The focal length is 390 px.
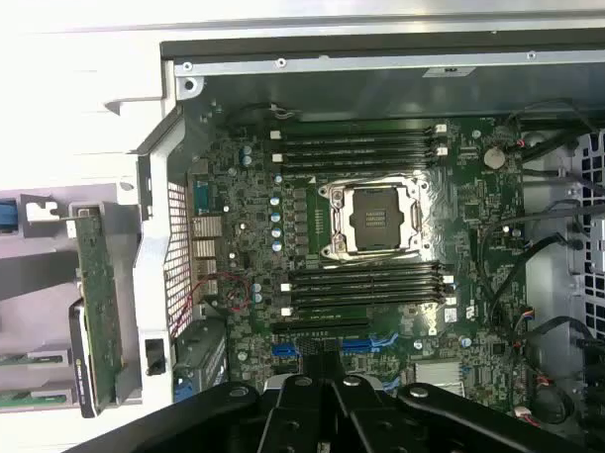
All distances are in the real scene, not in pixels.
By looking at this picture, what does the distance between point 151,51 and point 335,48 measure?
0.097m

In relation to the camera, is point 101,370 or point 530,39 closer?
point 530,39

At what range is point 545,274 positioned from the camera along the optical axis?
1.220 ft

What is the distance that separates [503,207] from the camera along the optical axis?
14.41 inches

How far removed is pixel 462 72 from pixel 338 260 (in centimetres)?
18.4

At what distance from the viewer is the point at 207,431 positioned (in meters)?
0.088

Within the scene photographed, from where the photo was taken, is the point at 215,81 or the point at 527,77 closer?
the point at 215,81

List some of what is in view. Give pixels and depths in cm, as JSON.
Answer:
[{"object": "ram", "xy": [96, 308], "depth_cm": 30.8}]

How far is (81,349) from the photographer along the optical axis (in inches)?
11.54

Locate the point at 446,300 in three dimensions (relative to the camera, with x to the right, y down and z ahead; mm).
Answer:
(134, 69, 362)

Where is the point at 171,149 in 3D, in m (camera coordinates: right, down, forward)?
(-0.075, -0.044, 0.223)

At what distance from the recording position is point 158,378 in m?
0.208

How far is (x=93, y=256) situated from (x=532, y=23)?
0.445m

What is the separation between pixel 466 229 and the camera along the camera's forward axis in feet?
1.197

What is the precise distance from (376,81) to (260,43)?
3.65 inches

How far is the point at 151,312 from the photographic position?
0.680 feet

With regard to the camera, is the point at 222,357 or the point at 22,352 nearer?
the point at 222,357

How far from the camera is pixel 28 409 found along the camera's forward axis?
1.221 ft
